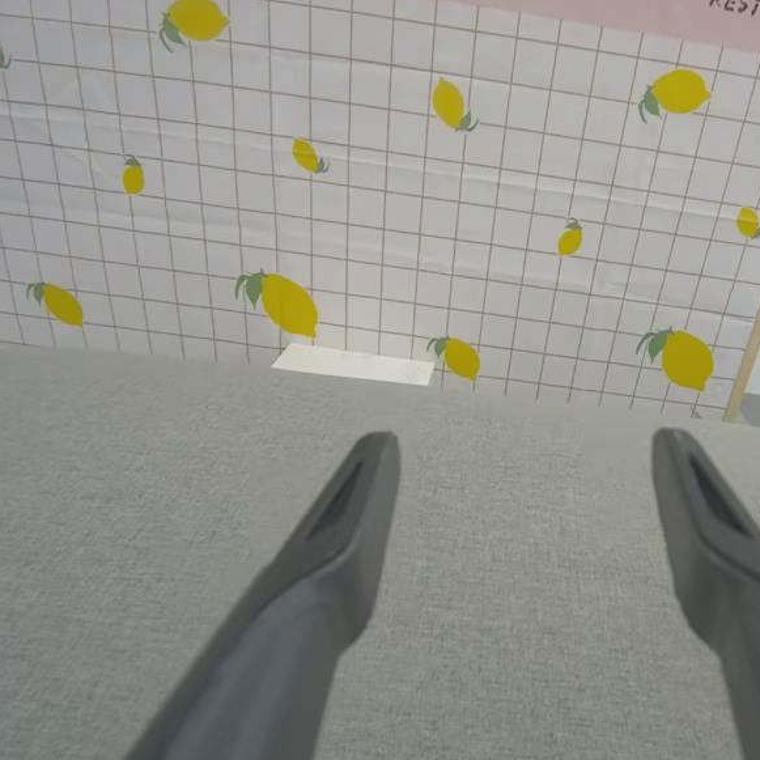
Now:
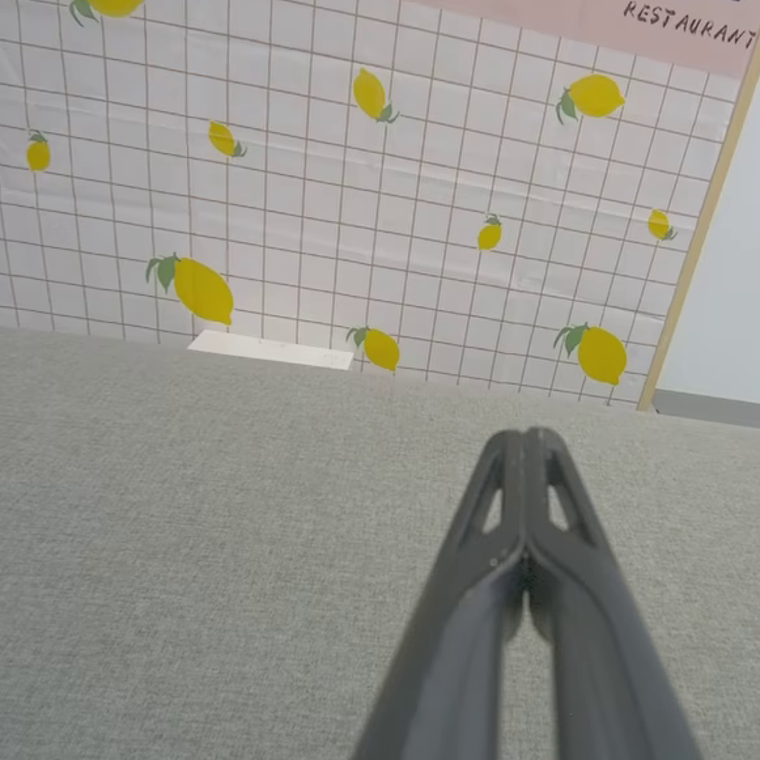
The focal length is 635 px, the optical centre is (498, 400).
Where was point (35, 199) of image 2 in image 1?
[131, 221]
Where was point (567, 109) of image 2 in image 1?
[650, 107]
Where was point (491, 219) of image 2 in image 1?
[571, 223]
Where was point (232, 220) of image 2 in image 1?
[315, 235]
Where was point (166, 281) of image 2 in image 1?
[254, 297]
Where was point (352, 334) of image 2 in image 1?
[432, 344]
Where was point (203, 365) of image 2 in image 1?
[302, 387]
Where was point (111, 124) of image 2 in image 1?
[200, 146]
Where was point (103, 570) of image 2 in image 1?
[221, 613]
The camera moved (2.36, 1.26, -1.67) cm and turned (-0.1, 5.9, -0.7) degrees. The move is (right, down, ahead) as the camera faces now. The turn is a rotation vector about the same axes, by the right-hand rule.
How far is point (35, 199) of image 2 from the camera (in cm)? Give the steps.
In image 1: (131, 221)
Lens distortion: too large to triangulate
Depth ≈ 82.7 cm
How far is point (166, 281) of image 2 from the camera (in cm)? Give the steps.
In image 1: (254, 297)
Lens distortion: small
Without the rotation = (254, 297) rotated by (0.1, -5.9, 0.7) degrees = (177, 287)
Disparity in x = 177 - 166 = 11 px
Pixels from centre = 177 - 498 = -321 px
Depth = (focal length × move right - pixels from centre × move ahead) / disparity = (635 × 2.36 - (-321) × (-1.67)) / 11 = (1498.6 - 536.07) / 11 = 962.53 / 11 = 87.5 cm
